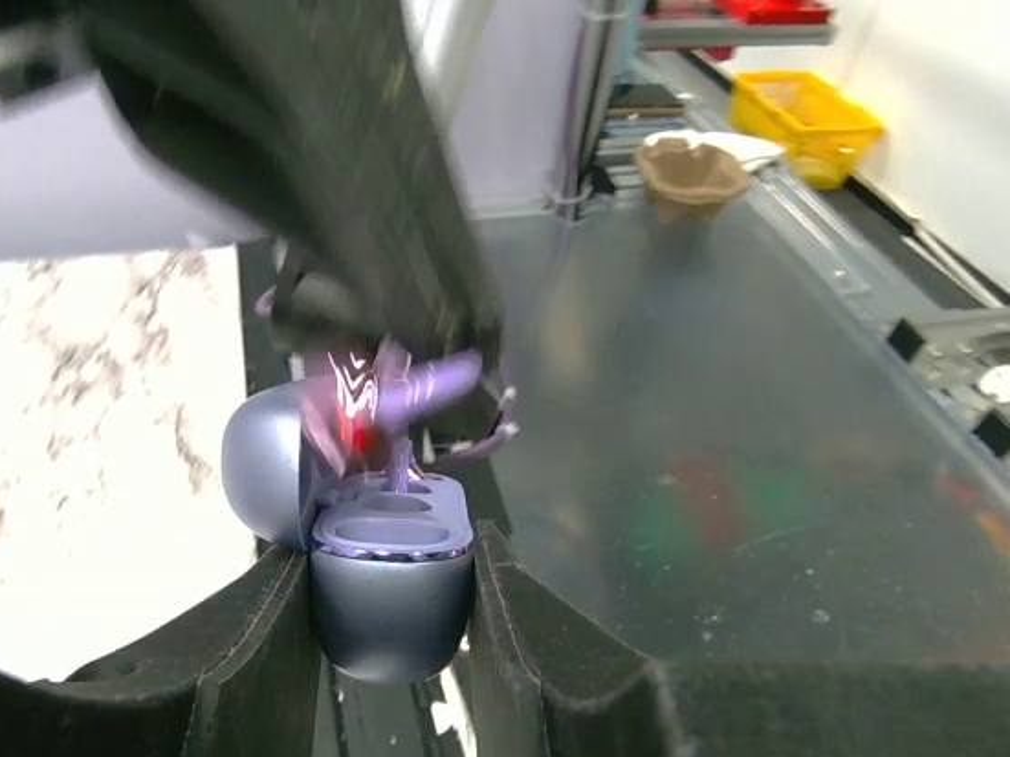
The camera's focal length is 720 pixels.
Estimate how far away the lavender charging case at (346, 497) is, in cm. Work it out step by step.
Real size ≈ 5.3 cm
Endpoints: (277, 386), (450, 661)
Size in pixels = √((450 − 277)² + (661 − 386)²) = 325 px
Distance from the camera = focal length × real size / size in pixels = 720 × 5.3 / 325 = 11.7 cm
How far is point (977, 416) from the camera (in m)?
0.558
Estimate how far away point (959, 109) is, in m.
2.107
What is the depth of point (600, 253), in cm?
68.3
